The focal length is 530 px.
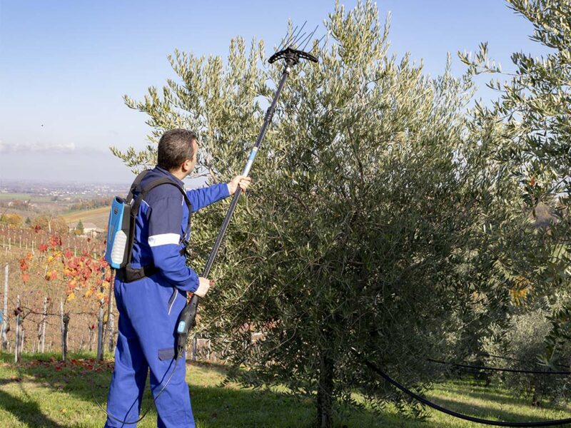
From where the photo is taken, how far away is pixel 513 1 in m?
5.10

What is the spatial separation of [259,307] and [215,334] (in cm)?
66

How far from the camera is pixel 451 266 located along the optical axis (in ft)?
21.2

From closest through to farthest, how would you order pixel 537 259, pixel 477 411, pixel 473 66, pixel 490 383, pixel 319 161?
pixel 537 259 < pixel 473 66 < pixel 319 161 < pixel 477 411 < pixel 490 383

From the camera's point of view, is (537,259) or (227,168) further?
(227,168)

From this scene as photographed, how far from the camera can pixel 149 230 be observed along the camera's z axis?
13.9 feet

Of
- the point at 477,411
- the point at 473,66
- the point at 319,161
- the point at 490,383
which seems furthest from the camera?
the point at 490,383

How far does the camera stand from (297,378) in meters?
6.72

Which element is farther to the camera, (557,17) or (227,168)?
(227,168)

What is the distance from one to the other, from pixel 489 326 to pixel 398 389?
1.51 meters

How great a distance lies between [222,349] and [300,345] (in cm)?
99

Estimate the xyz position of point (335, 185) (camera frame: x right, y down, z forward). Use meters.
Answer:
(0.62, -0.35, 6.54)

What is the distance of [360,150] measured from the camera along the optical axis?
6.58m

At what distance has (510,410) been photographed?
664 inches

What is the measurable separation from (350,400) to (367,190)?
276 centimetres

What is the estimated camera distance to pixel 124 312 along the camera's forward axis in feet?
14.4

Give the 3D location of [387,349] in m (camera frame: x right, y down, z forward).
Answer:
(1.23, 1.64, 6.43)

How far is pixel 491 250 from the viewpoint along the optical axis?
6254 millimetres

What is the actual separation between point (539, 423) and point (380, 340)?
232 centimetres

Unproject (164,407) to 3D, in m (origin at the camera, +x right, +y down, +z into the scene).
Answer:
(-0.98, 1.57, 4.31)

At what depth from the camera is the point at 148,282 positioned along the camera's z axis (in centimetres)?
432

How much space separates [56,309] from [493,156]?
2874 centimetres

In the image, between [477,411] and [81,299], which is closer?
[477,411]
